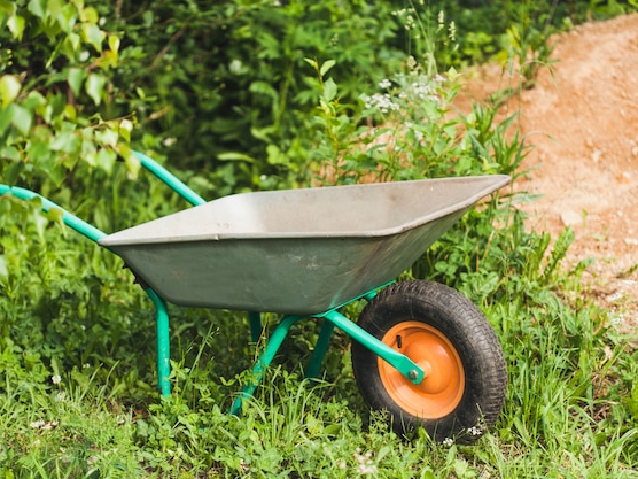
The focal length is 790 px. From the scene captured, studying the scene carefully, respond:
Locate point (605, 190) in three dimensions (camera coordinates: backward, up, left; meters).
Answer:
(-3.70, 0.23, -1.33)

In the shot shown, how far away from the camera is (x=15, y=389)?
2.76 metres

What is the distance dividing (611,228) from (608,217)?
8cm

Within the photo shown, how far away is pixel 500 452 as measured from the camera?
2.44 meters

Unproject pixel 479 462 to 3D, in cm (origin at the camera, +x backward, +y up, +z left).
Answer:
(-250, -70, -50)

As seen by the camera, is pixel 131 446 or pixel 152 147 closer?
pixel 131 446

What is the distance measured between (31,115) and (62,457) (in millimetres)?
1254

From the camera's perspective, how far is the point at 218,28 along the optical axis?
15.6ft

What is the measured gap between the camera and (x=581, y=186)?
3731 millimetres

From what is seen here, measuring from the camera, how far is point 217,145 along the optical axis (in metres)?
4.85

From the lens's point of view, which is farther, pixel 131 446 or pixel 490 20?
pixel 490 20

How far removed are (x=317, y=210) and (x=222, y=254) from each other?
0.61m

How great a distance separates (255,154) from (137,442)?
2395mm

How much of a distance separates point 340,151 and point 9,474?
173 centimetres

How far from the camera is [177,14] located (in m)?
4.22

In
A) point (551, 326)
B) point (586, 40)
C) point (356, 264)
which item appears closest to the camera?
point (356, 264)

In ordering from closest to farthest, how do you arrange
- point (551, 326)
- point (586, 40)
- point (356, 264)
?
point (356, 264), point (551, 326), point (586, 40)

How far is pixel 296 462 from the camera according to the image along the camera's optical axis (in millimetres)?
2370

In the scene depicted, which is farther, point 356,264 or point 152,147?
point 152,147

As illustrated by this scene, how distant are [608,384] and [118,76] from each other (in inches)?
121

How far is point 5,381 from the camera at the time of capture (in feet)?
9.23

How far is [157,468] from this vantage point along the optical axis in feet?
8.00

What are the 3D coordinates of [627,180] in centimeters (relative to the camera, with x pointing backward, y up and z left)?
(-376, 28, -145)
